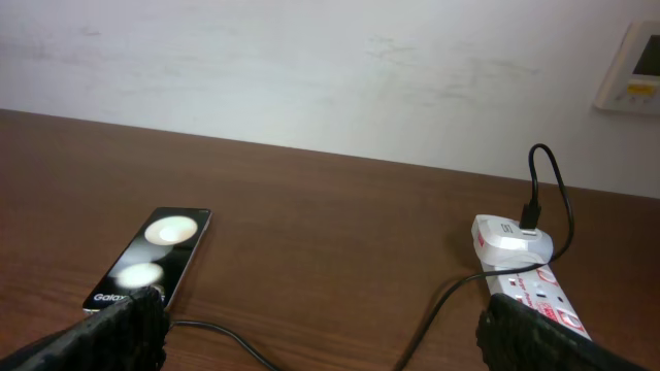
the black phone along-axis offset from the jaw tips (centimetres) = 19.7
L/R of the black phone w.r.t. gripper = left
